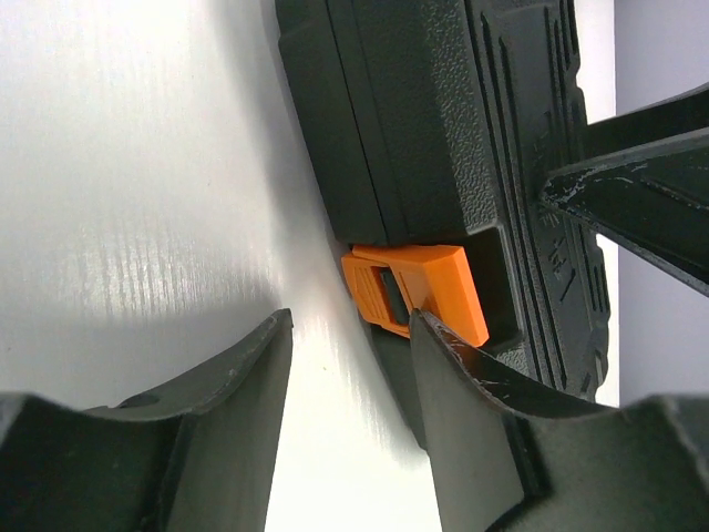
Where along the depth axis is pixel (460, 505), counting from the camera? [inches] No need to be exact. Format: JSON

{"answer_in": 3}

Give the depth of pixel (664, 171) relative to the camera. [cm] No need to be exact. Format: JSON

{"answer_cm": 16}

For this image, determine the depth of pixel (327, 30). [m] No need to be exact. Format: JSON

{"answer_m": 0.15}

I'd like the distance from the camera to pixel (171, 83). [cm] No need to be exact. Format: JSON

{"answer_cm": 13}

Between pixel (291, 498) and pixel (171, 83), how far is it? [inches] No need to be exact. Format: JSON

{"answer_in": 6}

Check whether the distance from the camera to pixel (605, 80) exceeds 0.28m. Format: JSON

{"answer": true}

